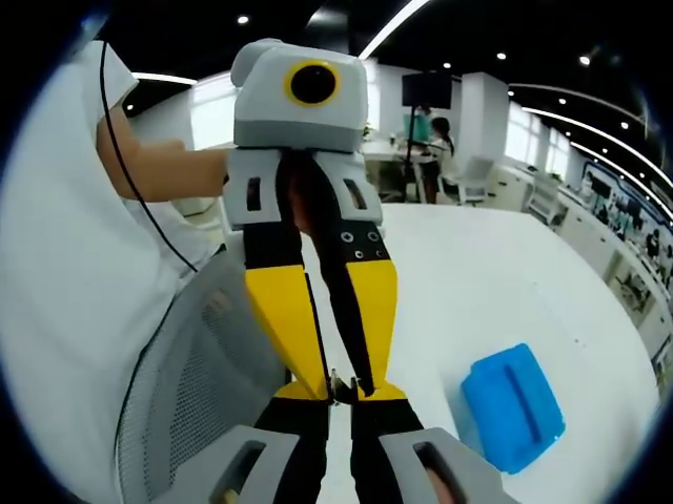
In the comparison between pixel (407, 97) and pixel (464, 309), the closer to the camera is pixel (464, 309).
In the comparison between pixel (400, 111) and pixel (427, 250), the closer to the camera is pixel (427, 250).
In the comparison between pixel (272, 114) and pixel (522, 242), the closer to the camera is pixel (272, 114).
Pixel (468, 309) is at a depth of 36.6 centimetres.
